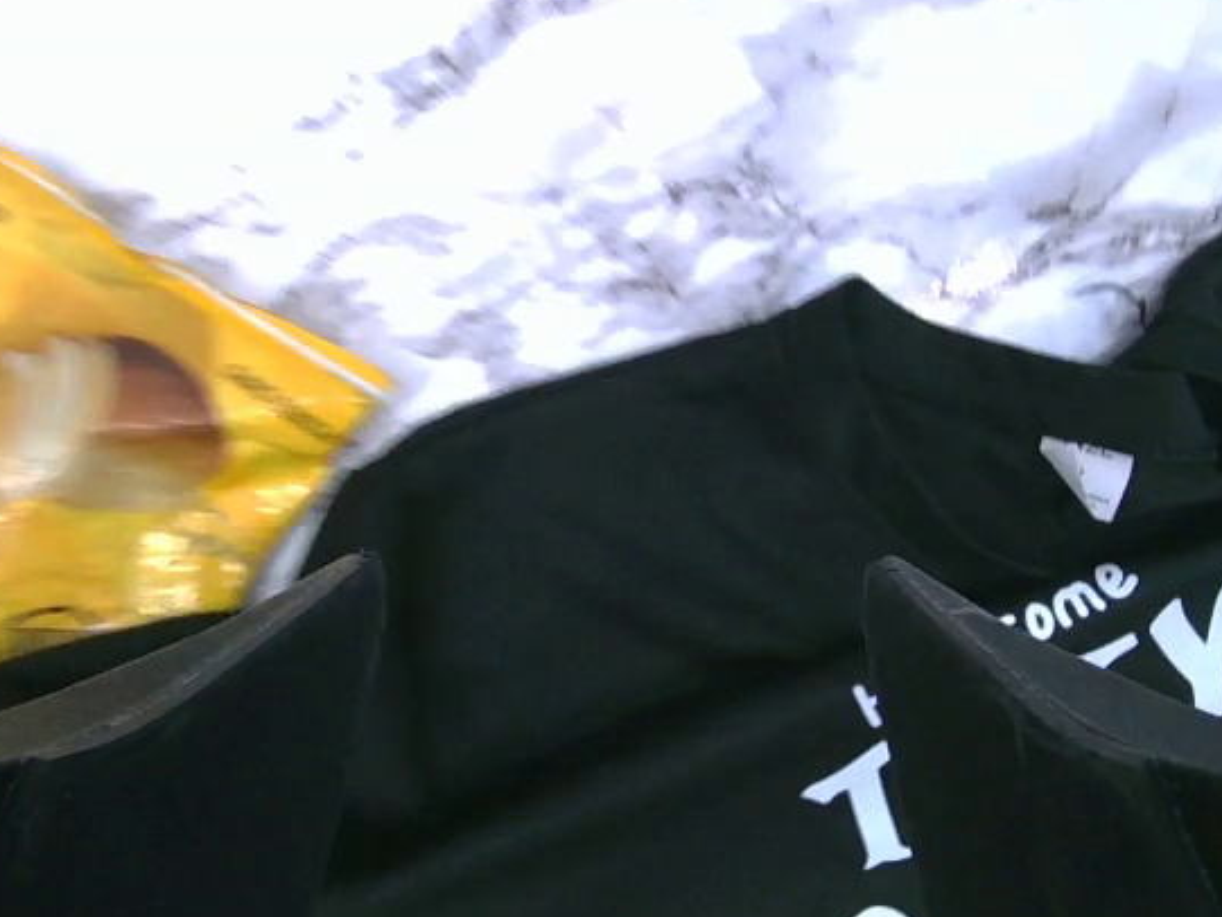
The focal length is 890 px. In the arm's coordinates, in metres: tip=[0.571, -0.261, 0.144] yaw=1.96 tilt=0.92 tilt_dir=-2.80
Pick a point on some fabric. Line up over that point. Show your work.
Fabric: pixel (624, 771)
Going straight down, the gripper lands at: (612, 545)
Gap right in the image: about 0.003 m
Gap up in the image: about -0.066 m
Image right, in the arm's axes = (cos(yaw), sin(yaw)) = (cos(1.96), sin(1.96)) = (-0.379, 0.925)
Image up, in the arm's axes = (-sin(yaw), cos(yaw)) = (-0.925, -0.379)
Move = gap right * image right + gap up * image up = 0.003 * (-0.379, 0.925) + (-0.066) * (-0.925, -0.379) = (0.060, 0.028) m
Target = tip + move = (0.571, -0.261) + (0.060, 0.028) = (0.631, -0.233) m
Distance to move = sqrt(0.060^2 + 0.028^2) = 0.066 m
Lined up before the move (within 0.02 m)? 0.066 >= 0.02, so no
